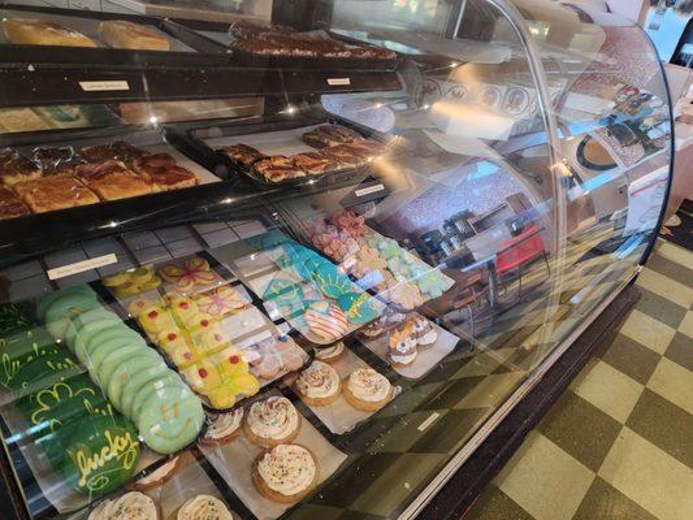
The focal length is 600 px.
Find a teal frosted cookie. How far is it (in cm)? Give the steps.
Location: (99, 454)
Opposite edges: (73, 488), (126, 421)
Size in pixels = √((126 - 73)² + (488 - 421)²) = 85 px
Real size ≈ 8.7 cm
Distance = focal length · real size / size in pixels = 600 · 8.7 / 85 = 61.4 cm
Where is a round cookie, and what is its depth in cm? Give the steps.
Location: (170, 419)
Opposite edges: (148, 446), (191, 391)
Size in pixels = √((191 - 148)² + (446 - 391)²) = 70 px
Real size ≈ 7.5 cm
Distance = focal length · real size / size in pixels = 600 · 7.5 / 70 = 64.3 cm
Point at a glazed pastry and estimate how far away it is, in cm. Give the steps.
Location: (55, 194)
Opposite edges: (14, 190), (98, 198)
Size in pixels = √((98 - 14)² + (198 - 190)²) = 84 px
Real size ≈ 8.9 cm
Distance = focal length · real size / size in pixels = 600 · 8.9 / 84 = 63.6 cm
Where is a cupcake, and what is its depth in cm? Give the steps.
Location: (285, 473)
Opposite edges: (252, 481), (316, 466)
Size in pixels = √((316 - 252)² + (481 - 466)²) = 66 px
Real size ≈ 8.2 cm
Distance = focal length · real size / size in pixels = 600 · 8.2 / 66 = 74.5 cm
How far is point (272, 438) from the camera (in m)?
0.79
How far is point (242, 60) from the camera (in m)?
0.70
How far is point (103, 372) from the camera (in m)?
0.65
